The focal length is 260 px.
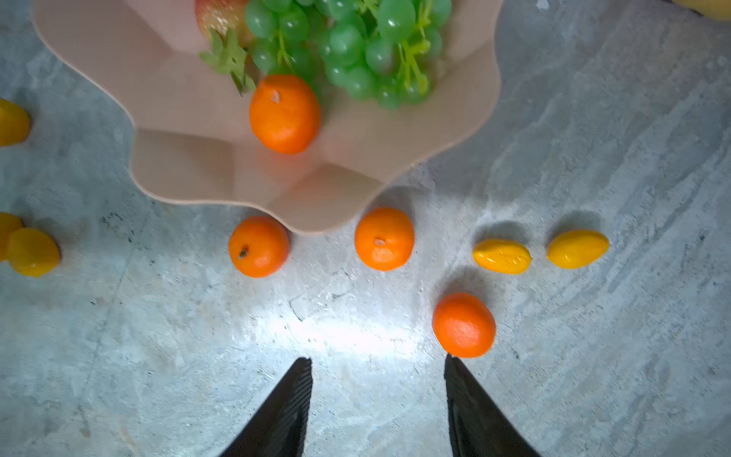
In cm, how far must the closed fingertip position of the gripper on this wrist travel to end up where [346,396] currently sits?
14.9

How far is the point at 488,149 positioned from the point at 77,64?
250 mm

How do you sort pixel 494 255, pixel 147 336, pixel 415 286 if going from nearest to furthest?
1. pixel 494 255
2. pixel 415 286
3. pixel 147 336

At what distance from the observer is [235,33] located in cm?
15.8

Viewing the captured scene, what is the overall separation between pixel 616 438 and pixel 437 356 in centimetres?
15.1

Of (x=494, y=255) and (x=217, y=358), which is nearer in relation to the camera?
(x=494, y=255)

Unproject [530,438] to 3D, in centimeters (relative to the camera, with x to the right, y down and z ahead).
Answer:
(12.4, 16.1, 20.7)

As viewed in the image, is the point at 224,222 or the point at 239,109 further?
the point at 224,222

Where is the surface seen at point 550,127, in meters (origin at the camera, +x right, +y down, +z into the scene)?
(0.123, -0.065, 0.183)

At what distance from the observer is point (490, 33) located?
132mm

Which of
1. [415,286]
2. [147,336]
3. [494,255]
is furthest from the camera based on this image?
[147,336]

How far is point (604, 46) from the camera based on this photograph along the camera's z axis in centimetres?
17.5

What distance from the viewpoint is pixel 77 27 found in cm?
13.9

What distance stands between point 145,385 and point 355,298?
20.7 centimetres

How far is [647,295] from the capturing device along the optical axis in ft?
0.619

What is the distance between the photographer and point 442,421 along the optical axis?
0.211 meters

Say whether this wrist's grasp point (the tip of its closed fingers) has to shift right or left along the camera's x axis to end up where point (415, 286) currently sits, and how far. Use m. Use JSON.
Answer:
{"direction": "right", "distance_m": 0.032}

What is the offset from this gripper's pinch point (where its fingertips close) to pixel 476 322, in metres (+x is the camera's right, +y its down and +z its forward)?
(0.067, 0.010, 0.075)

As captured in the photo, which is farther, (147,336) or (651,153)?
(147,336)

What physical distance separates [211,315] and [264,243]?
95 mm

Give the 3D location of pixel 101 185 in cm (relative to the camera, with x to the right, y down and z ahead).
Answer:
(-22.9, -3.1, 21.4)

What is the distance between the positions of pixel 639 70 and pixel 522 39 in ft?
0.265

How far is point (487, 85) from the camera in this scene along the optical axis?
0.393ft

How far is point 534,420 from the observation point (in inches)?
8.07

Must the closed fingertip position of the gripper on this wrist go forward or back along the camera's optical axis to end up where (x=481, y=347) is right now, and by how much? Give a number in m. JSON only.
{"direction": "forward", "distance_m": 0.077}

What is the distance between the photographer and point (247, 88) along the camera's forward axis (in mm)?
179

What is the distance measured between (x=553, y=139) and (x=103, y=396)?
0.428 metres
